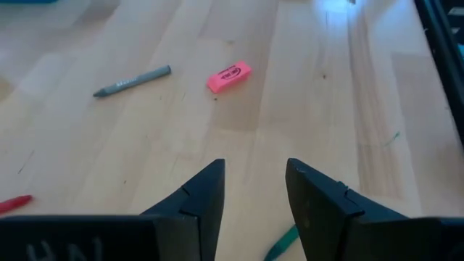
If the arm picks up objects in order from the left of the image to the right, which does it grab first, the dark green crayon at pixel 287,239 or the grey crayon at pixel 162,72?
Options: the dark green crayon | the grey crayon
the grey crayon
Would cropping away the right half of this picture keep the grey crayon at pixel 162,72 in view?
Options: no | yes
yes
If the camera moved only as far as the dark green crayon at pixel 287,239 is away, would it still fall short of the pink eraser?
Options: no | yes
yes
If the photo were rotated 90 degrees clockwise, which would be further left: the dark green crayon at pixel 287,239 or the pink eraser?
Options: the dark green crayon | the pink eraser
the dark green crayon
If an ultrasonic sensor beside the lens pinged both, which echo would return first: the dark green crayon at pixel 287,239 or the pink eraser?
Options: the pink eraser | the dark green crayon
the dark green crayon
